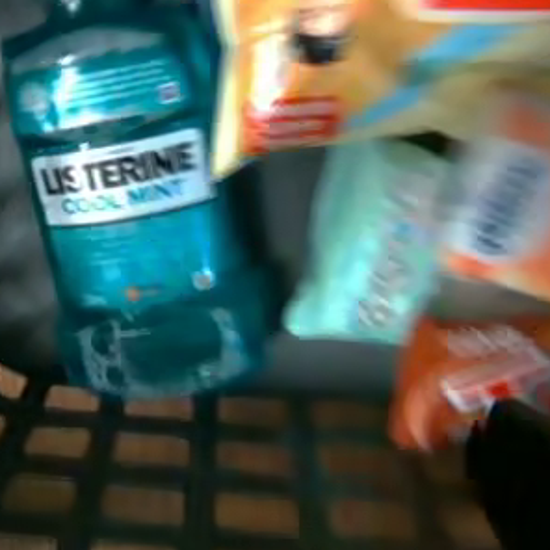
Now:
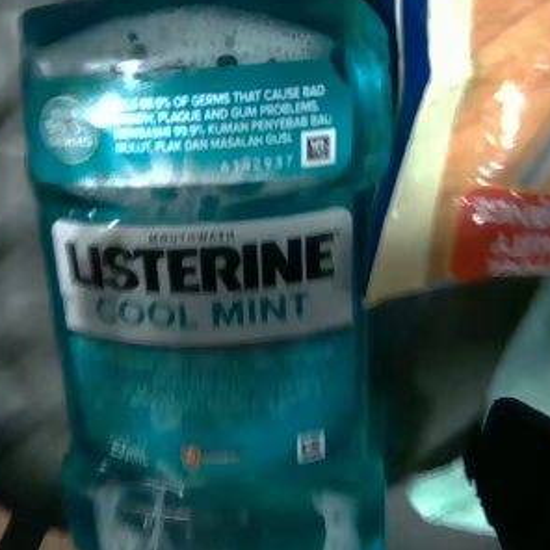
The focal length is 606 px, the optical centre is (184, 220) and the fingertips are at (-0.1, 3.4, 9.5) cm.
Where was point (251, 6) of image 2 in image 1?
[120, 22]
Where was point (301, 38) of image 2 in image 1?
[149, 35]
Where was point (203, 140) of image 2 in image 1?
[106, 95]
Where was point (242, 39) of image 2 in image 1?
[118, 40]
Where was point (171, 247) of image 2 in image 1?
[99, 160]
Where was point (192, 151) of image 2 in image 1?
[101, 102]
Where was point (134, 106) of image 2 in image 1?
[67, 82]
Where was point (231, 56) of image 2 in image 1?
[113, 49]
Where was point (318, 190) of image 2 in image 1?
[175, 116]
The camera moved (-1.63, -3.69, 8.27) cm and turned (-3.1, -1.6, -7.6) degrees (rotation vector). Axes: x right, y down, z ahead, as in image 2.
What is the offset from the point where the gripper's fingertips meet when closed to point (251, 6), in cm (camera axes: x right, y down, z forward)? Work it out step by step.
In image 1: (120, 22)
Lens distortion: small
Corrected for the turn = (120, 22) rotated by (3.1, 1.6, 7.6) degrees = (165, -20)
Disparity in x = 165 − 251 = -86 px
Pixels from centre = 165 − 184 = -19 px
Depth = (focal length × move right − pixels from centre × move ahead) / disparity = (606 × (-1.63) − (-19) × 8.27) / (-86) = (-987.78 − (-157.13)) / (-86) = -830.65 / (-86) = 9.7 cm
Right of the camera = (x − centre x) × depth / focal length = (251 − 184) × 9.7 / 606 = 1.1 cm
Down from the camera = (y − centre y) × depth / focal length = (6 − 220) × 9.7 / 606 = -3.4 cm
From the fingertips = (right, down, depth) − fingertips = (1.1, -3.4, 9.7) − (-0.1, 3.4, 9.5) = (1.2, -6.8, 0.2) cm
Between the fingers? no
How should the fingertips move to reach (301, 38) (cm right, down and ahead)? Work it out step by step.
In image 1: (149, 35)
Lens distortion: small
Corrected for the turn = (149, 35) rotated by (3.1, 1.6, 7.6) degrees = (193, -3)
Disparity in x = 193 − 301 = -108 px
Pixels from centre = 193 − 184 = 9 px
Depth = (focal length × move right − pixels from centre × move ahead) / disparity = (606 × (-1.63) − 9 × 8.27) / (-108) = (-987.78 − 74.43) / (-108) = -1062.21 / (-108) = 9.8 cm
Right of the camera = (x − centre x) × depth / focal length = (301 − 184) × 9.8 / 606 = 1.9 cm
Down from the camera = (y − centre y) × depth / focal length = (38 − 220) × 9.8 / 606 = -2.9 cm
From the fingertips = (right, down, depth) − fingertips = (1.9, -2.9, 9.8) − (-0.1, 3.4, 9.5) = (2.0, -6.3, 0.3) cm
Between the fingers? no
